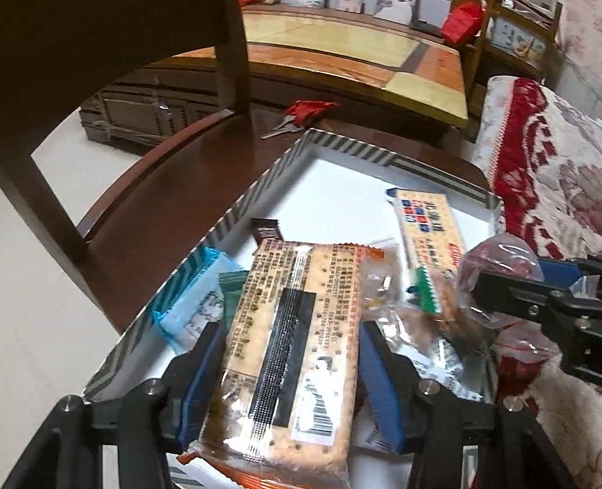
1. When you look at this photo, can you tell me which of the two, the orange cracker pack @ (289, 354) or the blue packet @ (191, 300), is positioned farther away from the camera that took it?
blue packet
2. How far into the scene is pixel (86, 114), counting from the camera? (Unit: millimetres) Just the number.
994
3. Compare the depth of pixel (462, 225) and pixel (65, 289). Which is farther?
pixel (65, 289)
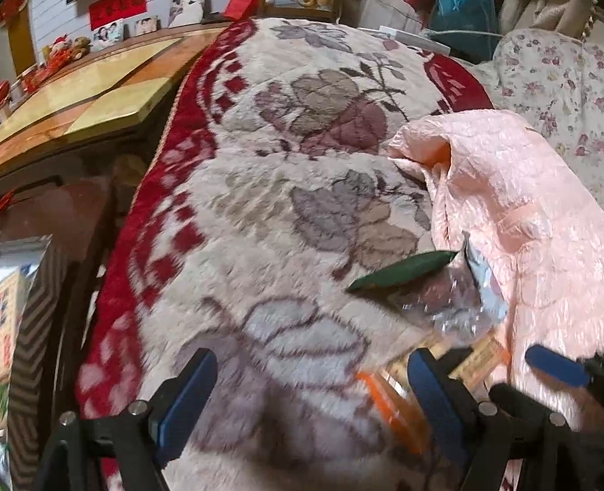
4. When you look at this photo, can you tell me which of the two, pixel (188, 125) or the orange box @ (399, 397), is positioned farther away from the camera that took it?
pixel (188, 125)
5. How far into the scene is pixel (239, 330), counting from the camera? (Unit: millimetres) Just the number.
177
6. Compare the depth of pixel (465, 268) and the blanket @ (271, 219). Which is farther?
blanket @ (271, 219)
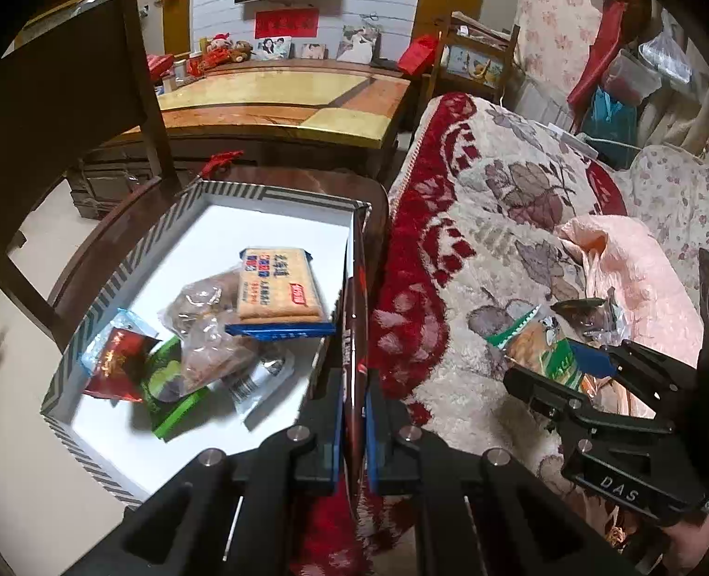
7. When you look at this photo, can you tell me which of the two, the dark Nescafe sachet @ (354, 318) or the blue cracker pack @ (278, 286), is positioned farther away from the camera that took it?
blue cracker pack
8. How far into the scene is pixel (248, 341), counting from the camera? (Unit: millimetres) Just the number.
178
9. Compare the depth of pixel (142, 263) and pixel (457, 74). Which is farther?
pixel (457, 74)
